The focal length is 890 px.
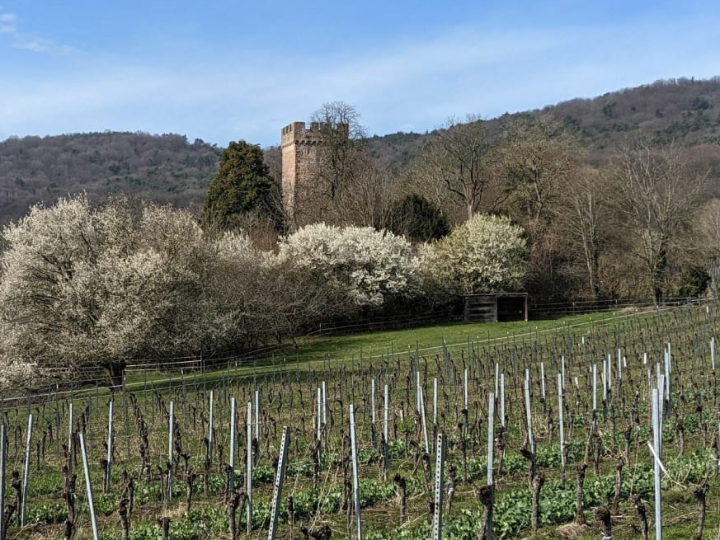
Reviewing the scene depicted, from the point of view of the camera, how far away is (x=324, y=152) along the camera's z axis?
5590 centimetres

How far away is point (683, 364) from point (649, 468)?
1290cm

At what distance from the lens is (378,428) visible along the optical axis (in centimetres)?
1690

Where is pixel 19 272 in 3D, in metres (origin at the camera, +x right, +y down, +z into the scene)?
(-10.27, 0.07, 26.32)

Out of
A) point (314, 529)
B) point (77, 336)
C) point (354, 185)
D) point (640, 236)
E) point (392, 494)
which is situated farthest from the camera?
point (354, 185)

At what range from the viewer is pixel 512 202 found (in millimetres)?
49684

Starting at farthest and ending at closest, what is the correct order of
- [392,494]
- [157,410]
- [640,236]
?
1. [640,236]
2. [157,410]
3. [392,494]

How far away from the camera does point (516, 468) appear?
1265cm

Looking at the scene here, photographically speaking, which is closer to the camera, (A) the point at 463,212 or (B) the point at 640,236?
(B) the point at 640,236

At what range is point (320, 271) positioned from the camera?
138 feet

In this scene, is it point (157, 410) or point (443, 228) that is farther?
point (443, 228)

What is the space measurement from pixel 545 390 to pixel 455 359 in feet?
32.3

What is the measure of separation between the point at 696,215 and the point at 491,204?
11.1m

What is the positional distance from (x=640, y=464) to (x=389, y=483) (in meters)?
3.26

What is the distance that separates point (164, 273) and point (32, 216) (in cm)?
482

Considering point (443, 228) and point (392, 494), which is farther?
point (443, 228)

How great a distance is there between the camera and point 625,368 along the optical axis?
2150 centimetres

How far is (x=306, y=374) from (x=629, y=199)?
80.8 ft

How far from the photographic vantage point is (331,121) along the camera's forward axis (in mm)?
55817

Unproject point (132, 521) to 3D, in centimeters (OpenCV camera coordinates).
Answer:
(-274, 301, 1068)

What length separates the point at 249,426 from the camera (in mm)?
10945

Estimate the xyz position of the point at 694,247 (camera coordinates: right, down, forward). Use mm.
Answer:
(16292, -1133, 44862)

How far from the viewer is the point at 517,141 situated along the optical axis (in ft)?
168
